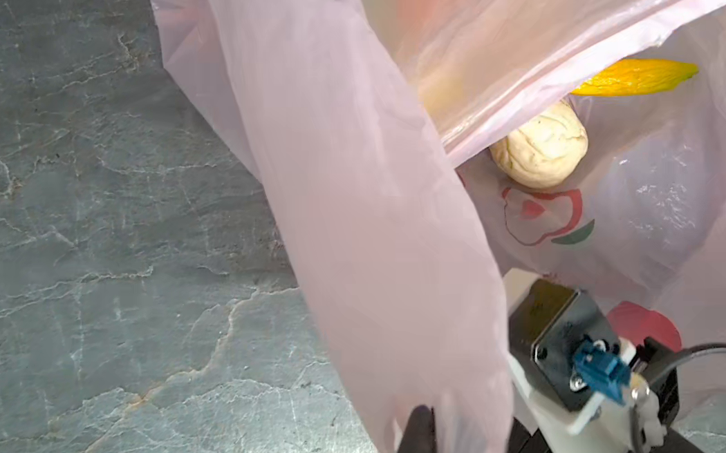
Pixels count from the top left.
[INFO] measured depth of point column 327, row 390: 32 cm
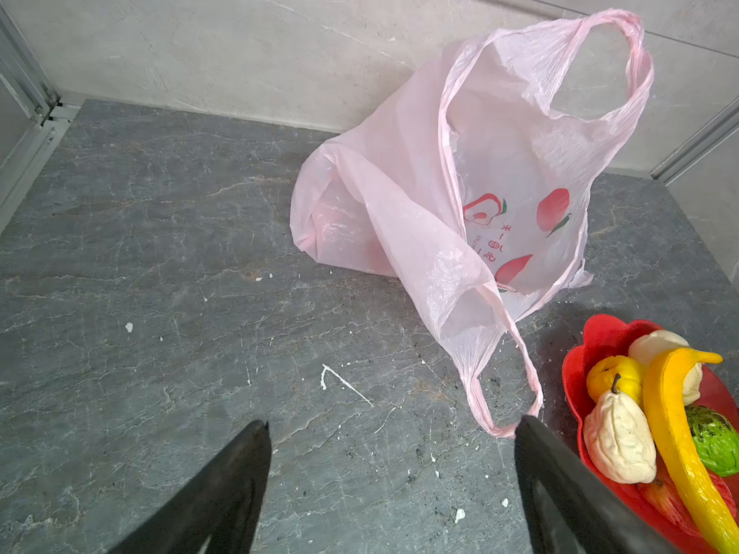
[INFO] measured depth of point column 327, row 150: 32 cm
